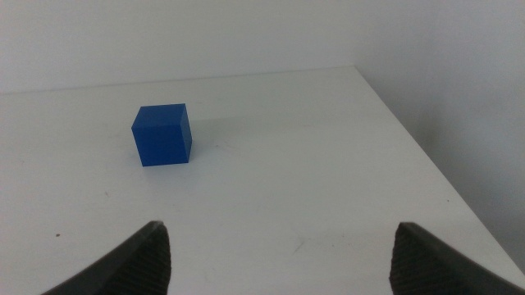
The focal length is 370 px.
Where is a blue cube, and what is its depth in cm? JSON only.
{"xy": [162, 134], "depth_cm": 39.2}
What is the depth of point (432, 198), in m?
0.344
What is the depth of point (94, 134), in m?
0.484
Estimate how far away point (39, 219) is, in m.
0.350
